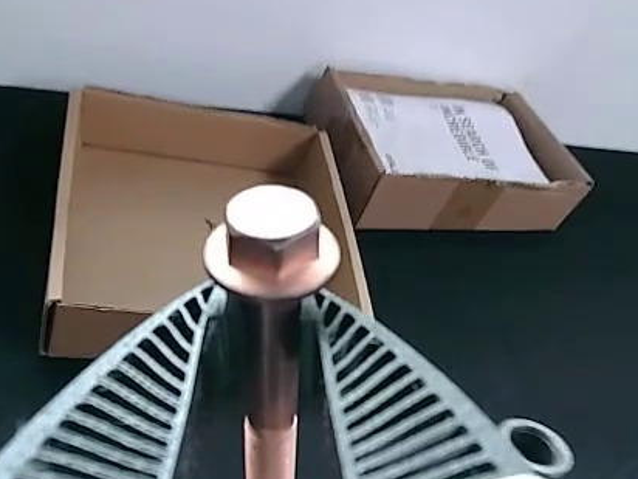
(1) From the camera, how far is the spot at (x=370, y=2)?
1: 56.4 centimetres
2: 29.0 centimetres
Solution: 1
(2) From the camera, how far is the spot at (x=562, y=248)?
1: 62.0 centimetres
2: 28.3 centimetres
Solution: 1
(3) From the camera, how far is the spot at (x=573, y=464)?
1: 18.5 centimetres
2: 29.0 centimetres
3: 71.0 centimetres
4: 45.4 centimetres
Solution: 4
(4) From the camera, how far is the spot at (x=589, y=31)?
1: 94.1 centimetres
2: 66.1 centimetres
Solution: 2
